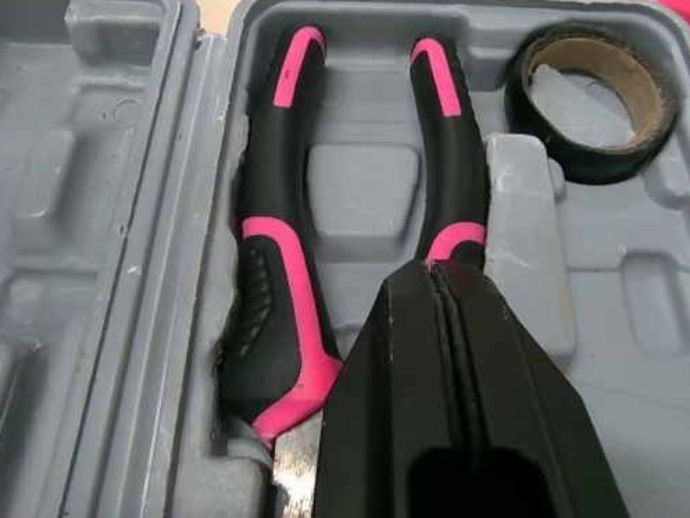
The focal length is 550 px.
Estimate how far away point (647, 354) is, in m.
0.109
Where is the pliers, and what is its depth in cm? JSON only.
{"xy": [279, 356], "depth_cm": 9.3}
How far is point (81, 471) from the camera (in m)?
0.088
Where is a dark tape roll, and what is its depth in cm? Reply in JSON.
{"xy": [579, 49], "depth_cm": 13.8}
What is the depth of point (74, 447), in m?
0.089
